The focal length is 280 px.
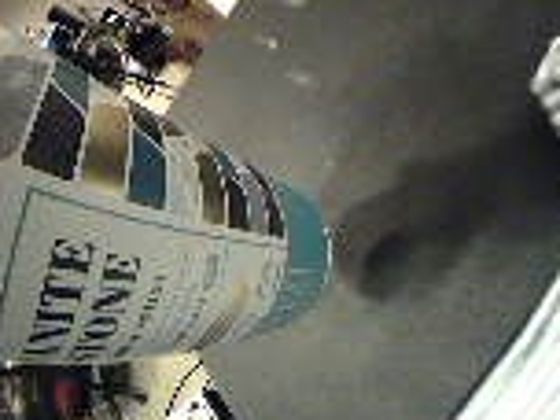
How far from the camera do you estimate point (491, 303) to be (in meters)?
0.14

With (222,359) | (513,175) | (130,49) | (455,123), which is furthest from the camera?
(130,49)

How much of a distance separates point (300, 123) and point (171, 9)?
3.438 ft

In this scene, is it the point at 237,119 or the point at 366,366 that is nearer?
the point at 366,366

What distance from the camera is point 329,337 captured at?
0.20 metres

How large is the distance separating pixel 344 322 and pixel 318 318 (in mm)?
21

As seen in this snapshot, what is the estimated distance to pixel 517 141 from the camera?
14.0cm

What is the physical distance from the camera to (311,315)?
0.707ft

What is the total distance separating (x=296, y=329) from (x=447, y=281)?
0.12 m

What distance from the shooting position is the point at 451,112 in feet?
0.55

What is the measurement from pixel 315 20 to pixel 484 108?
204 millimetres

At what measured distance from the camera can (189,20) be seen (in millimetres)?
952

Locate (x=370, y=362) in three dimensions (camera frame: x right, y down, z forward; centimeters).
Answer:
(6.1, 10.8, 18.3)

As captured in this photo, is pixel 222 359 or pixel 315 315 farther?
pixel 222 359

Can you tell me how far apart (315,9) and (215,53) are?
17.8cm

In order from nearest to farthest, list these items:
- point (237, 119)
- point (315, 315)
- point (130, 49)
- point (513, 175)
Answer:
point (513, 175) < point (315, 315) < point (237, 119) < point (130, 49)

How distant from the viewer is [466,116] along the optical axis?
16.2 centimetres

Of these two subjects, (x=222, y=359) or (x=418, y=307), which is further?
(x=222, y=359)

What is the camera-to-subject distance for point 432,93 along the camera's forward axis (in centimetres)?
17.7

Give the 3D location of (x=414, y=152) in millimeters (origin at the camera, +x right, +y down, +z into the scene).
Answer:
(96, -36, 184)

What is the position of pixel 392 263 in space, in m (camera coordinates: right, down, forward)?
(0.075, 0.039, 0.185)

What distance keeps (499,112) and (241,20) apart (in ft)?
1.18

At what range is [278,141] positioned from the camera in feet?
0.86
